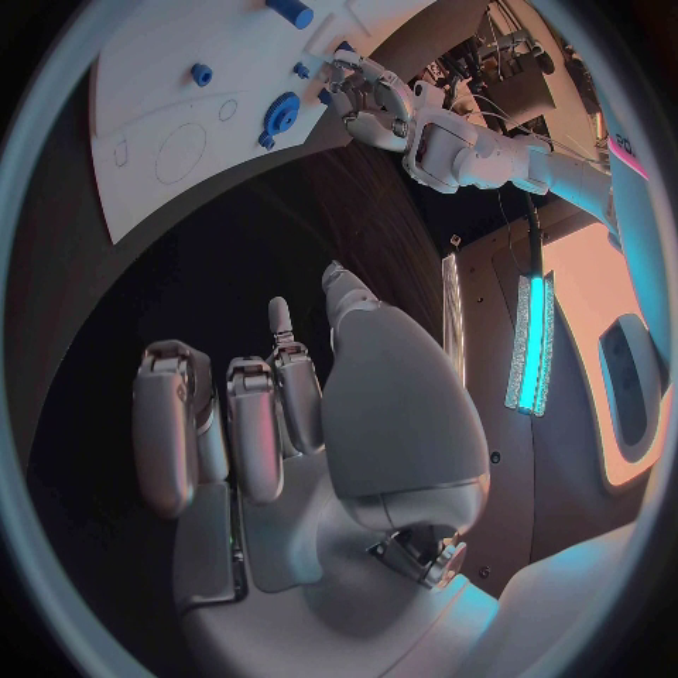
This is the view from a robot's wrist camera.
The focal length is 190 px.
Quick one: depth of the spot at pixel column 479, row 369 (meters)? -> 1.472 m
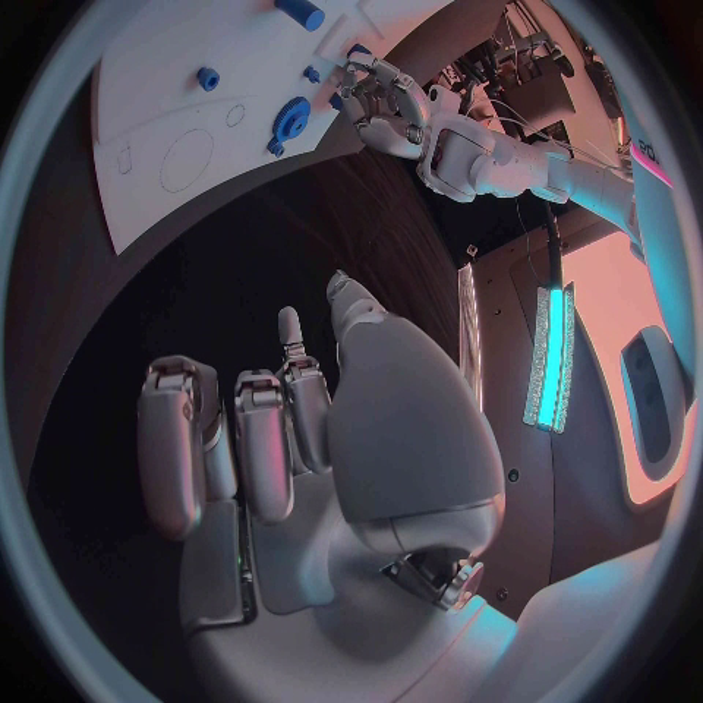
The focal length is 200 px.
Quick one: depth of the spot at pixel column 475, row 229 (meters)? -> 2.397 m
